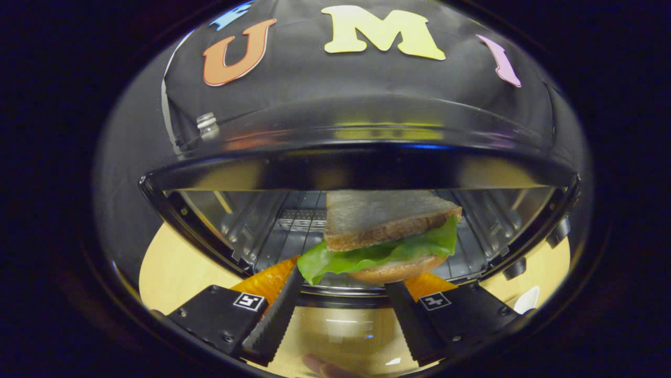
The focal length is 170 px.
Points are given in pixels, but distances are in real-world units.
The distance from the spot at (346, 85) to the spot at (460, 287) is 480 millimeters.
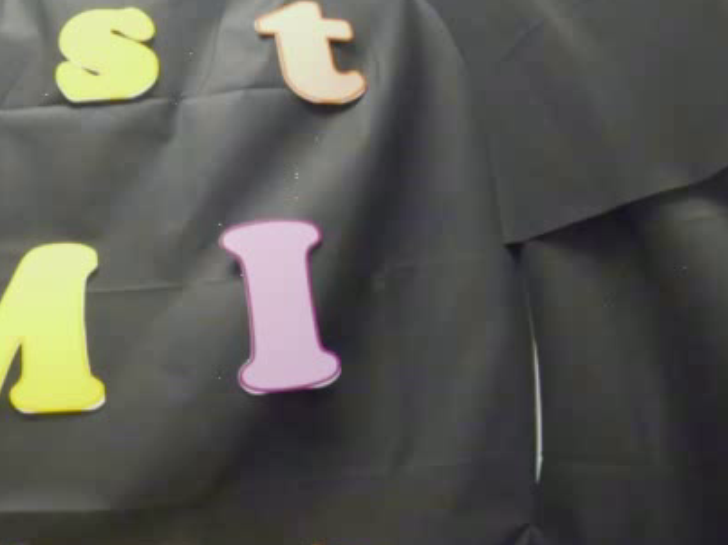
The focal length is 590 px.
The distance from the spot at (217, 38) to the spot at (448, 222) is 596 millimeters.
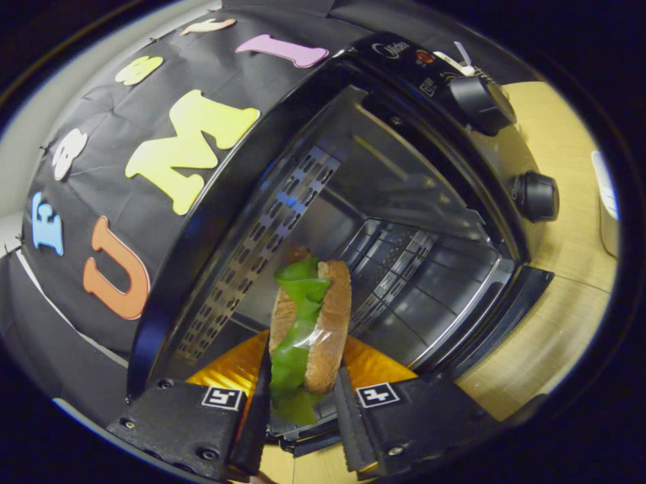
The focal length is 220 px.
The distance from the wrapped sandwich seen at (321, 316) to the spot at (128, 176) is 676 millimeters.
